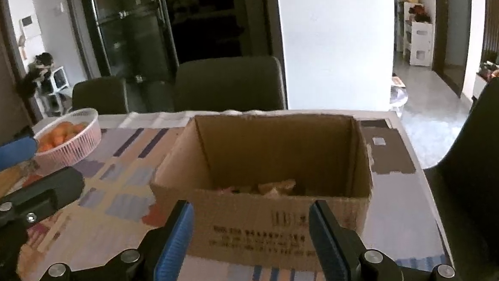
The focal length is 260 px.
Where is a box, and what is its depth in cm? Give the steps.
Pixel: (319, 151)
Endpoints: (259, 265), (262, 115)
Size in the image = sqrt((262 - 259)**2 + (265 - 115)**2) = 150 px
Actual size ~ 20.1 cm
Depth = focal length * actual size / size in the image = 260 * 20.1 / 150 = 34.8 cm
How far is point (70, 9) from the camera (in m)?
1.50
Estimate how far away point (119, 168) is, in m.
0.57
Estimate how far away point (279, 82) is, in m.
0.80
